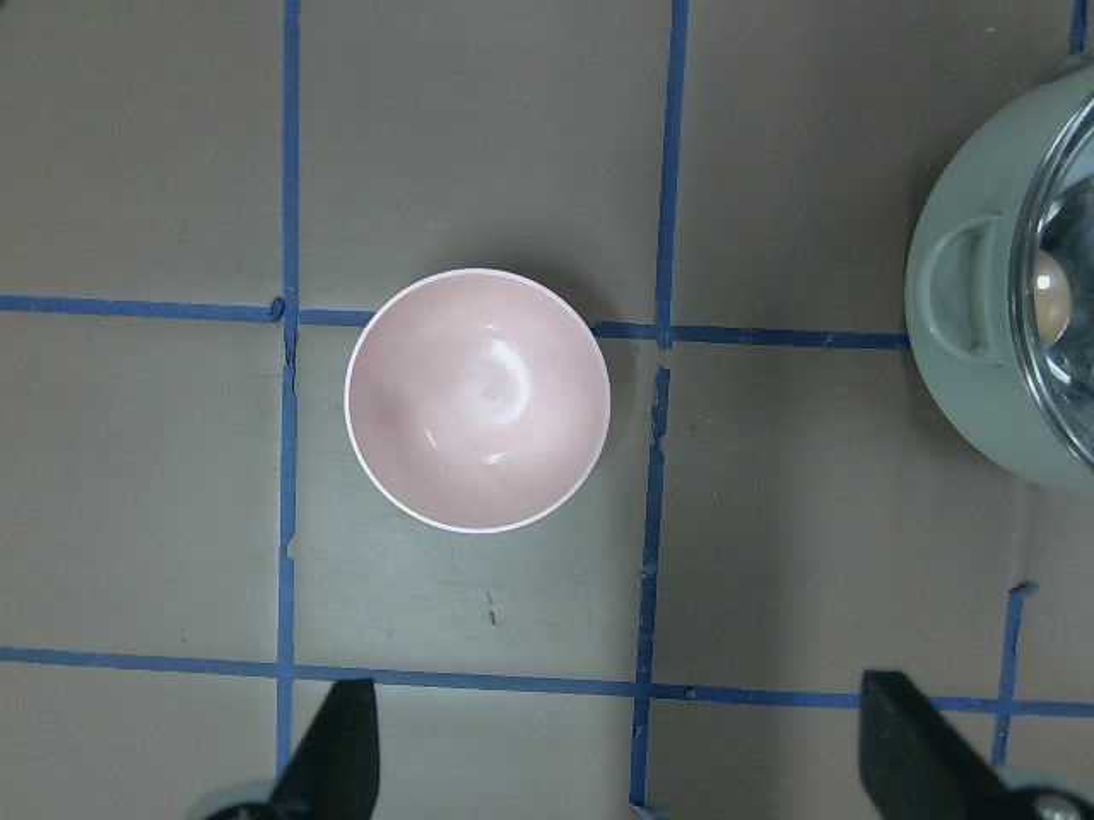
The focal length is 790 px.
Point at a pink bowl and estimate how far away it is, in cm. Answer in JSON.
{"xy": [481, 400], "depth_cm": 50.5}
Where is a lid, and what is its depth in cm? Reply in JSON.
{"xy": [1053, 251], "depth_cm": 45.0}
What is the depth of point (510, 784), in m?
0.539
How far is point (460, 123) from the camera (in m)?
0.495
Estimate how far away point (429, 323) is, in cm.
48.0
